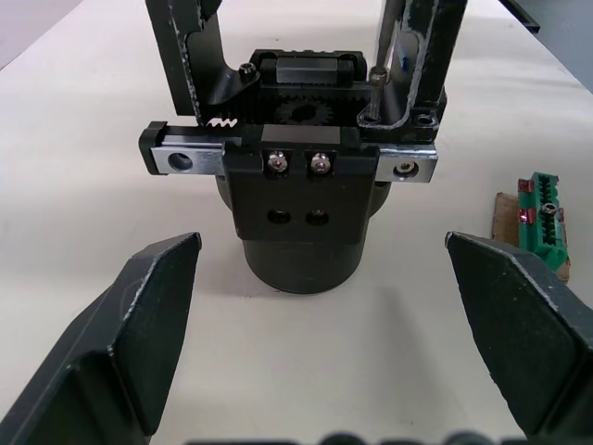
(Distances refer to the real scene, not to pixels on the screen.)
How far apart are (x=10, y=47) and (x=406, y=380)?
35.3 cm

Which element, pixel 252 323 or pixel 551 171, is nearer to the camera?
pixel 252 323

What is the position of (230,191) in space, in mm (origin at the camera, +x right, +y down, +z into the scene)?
(-16, -7, 86)

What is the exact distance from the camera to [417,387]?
0.106 m

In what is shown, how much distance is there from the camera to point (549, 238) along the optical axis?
5.03 inches

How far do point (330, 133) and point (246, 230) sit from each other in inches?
1.29

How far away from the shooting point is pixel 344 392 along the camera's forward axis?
106 mm

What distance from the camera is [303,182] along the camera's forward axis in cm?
8.2

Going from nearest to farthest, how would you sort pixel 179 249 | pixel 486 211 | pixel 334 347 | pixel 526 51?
pixel 179 249, pixel 334 347, pixel 486 211, pixel 526 51

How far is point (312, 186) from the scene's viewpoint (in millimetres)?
82

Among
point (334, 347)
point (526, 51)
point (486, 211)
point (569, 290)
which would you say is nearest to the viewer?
point (569, 290)

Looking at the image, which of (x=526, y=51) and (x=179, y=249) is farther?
(x=526, y=51)

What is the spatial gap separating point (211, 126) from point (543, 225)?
122 millimetres

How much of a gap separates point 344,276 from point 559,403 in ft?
0.245

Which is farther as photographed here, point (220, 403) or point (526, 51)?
point (526, 51)

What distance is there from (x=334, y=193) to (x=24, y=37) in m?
0.339

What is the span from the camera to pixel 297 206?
0.087 metres

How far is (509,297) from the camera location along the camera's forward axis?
72 millimetres

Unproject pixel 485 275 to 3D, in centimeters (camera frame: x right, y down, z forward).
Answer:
(4.3, 1.2, 8.2)

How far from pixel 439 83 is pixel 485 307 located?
5.2 cm

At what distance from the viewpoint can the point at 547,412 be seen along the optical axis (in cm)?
6.3

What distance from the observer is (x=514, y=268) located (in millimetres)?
71

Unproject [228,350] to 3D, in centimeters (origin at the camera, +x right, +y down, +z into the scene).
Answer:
(-2.2, 4.1, 11.5)
